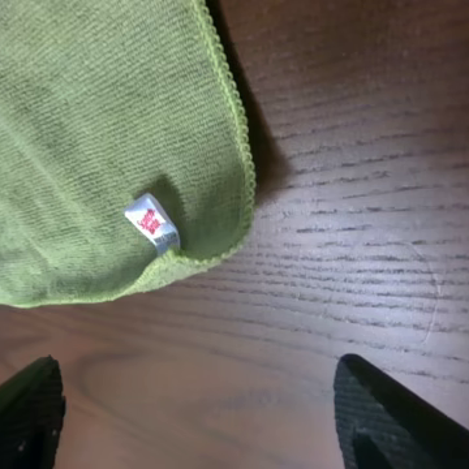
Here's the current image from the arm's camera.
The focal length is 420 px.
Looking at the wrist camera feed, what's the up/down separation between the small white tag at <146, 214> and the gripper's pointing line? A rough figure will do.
up by 1 centimetre
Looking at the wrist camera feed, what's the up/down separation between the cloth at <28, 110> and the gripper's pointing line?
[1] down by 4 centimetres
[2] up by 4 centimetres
[2] up by 4 centimetres
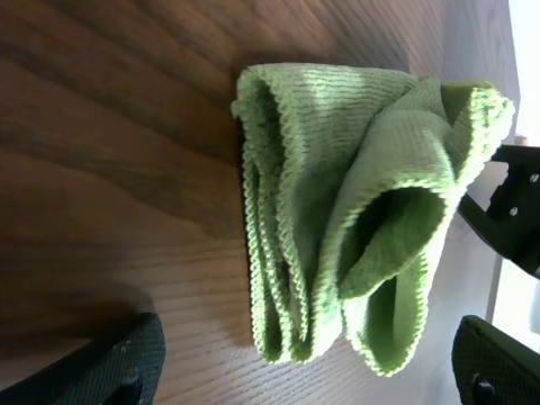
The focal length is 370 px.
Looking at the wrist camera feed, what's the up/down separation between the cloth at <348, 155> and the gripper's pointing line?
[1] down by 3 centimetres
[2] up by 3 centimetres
[2] up by 3 centimetres
